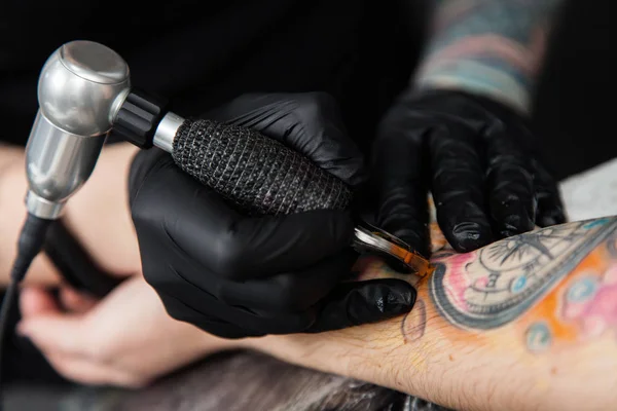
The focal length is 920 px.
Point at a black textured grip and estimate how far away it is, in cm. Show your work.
Position in the image: (256, 170)
Edges: (174, 141), (347, 204)
Size in pixels = sqrt((347 - 174)^2 + (204 - 141)^2) = 184 px
Actual size: about 7.3 cm
Distance = focal length * actual size / size in pixels = 920 * 7.3 / 184 = 36.5 cm
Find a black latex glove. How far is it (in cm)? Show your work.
Position in the image: (259, 250)
Edges: (130, 186), (413, 297)
Size in pixels = sqrt((413 - 130)^2 + (297 - 186)^2) = 304 px
Actual size: about 12.7 cm
Distance = focal length * actual size / size in pixels = 920 * 12.7 / 304 = 38.4 cm
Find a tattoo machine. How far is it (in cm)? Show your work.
Position in the image: (190, 143)
Edges: (39, 115), (428, 263)
Size in pixels = sqrt((428 - 39)^2 + (263 - 115)^2) = 416 px
Actual size: about 16.6 cm
Distance = focal length * actual size / size in pixels = 920 * 16.6 / 416 = 36.7 cm
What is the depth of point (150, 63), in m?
0.516
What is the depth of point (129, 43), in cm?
51.9
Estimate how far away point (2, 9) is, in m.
0.488
